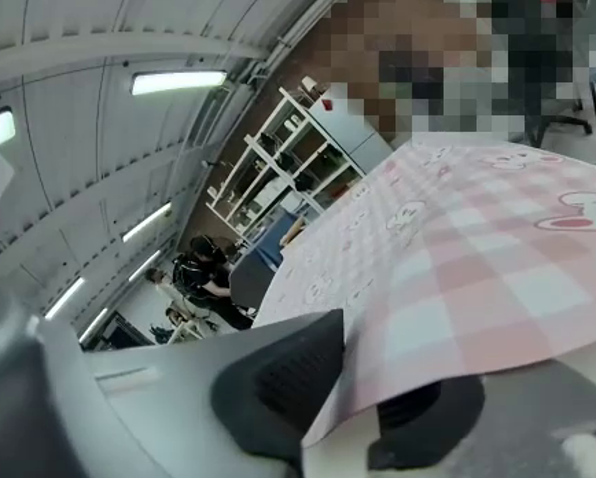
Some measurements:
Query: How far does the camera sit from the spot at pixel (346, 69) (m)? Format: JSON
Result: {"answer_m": 2.35}
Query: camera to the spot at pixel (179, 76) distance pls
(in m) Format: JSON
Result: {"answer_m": 1.59}
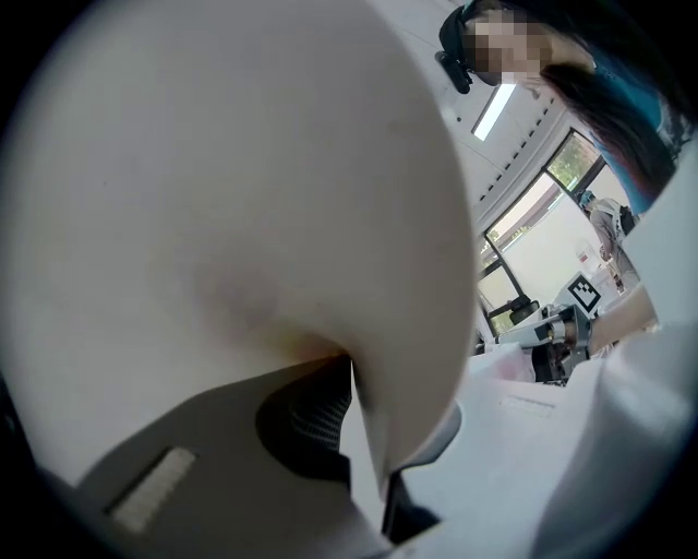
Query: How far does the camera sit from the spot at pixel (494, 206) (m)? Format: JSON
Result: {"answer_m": 2.22}
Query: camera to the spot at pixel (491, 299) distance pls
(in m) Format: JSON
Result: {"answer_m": 2.77}
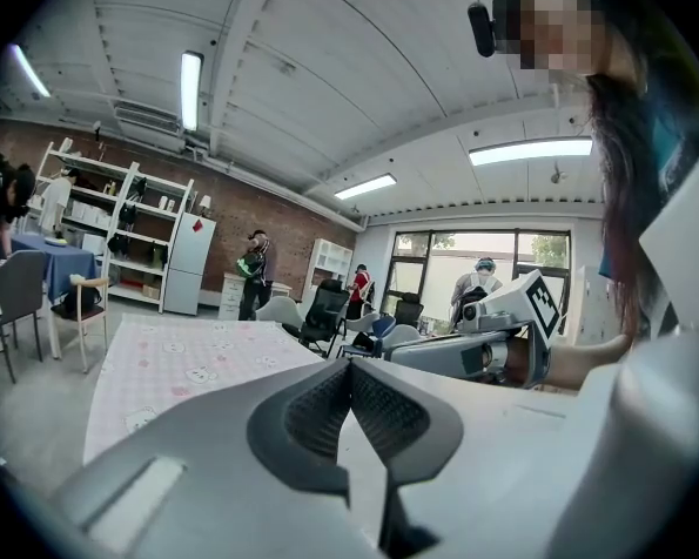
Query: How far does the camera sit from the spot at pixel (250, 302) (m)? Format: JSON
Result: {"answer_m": 2.50}
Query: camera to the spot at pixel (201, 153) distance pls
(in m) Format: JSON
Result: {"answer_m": 1.92}
